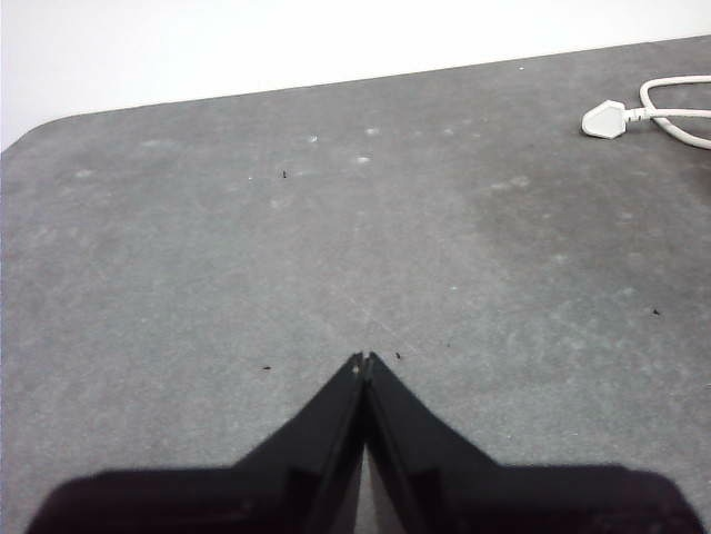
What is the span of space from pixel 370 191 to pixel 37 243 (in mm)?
280

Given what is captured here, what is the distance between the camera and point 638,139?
1.530 feet

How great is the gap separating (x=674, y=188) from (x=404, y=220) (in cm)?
20.9

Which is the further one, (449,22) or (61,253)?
(449,22)

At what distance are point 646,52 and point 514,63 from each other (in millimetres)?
170

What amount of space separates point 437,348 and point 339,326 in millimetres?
61

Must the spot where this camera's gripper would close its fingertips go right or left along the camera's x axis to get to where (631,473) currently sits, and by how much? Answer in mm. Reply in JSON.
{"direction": "right", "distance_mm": 29}

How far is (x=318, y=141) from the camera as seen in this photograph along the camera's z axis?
0.537 metres

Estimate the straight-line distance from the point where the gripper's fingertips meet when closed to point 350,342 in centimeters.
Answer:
16.9

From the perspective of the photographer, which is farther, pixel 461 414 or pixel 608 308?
pixel 608 308

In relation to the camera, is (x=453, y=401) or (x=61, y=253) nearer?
(x=453, y=401)

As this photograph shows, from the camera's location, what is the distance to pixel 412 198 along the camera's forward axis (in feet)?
1.376

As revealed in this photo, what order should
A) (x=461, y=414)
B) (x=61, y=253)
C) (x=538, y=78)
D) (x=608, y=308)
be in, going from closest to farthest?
(x=461, y=414)
(x=608, y=308)
(x=61, y=253)
(x=538, y=78)

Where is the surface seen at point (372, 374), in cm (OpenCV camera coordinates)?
(0.2, 2.5, 11.6)

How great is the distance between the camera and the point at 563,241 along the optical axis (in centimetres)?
35.0

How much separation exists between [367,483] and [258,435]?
0.198ft

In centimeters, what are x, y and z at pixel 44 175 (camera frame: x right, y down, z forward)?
(-33.6, -9.8, 53.5)

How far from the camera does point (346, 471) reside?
0.314ft

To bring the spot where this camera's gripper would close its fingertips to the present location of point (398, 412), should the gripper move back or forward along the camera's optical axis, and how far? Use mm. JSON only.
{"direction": "back", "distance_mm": 26}

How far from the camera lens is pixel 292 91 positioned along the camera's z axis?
2.244 ft

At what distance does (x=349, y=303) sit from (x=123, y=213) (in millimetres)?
251

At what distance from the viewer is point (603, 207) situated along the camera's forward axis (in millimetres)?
380

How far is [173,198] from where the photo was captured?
1.514 feet

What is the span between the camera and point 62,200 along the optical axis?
1.574 ft

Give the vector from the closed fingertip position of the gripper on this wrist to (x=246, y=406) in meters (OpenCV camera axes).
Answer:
(-0.062, 0.042, 0.138)

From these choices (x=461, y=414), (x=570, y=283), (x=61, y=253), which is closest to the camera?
(x=461, y=414)

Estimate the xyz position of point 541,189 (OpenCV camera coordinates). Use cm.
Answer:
(14.4, -6.3, 41.1)
